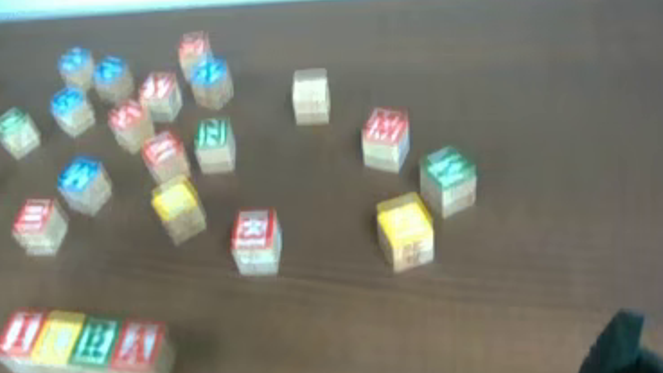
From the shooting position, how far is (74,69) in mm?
613

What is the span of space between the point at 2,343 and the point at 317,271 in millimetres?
227

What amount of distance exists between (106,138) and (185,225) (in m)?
0.176

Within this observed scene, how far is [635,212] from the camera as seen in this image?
438 millimetres

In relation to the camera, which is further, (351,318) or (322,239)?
(322,239)

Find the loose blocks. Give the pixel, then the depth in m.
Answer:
[162, 153], 0.494 m

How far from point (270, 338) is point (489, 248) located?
6.51 inches

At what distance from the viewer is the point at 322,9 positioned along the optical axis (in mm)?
682

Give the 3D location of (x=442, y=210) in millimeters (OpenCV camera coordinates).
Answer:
(80, 18, 449)

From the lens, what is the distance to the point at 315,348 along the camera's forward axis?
1.274 ft

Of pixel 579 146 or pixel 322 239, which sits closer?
pixel 322 239

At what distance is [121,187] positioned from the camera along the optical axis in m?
0.516

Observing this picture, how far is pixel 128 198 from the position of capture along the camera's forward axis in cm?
50.6

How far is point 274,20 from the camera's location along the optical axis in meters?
0.681

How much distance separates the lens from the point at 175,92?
1.889 feet

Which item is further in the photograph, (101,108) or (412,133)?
(101,108)

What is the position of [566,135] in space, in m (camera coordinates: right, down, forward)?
(0.186, -0.042, 0.496)

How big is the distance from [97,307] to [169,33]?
39.0cm
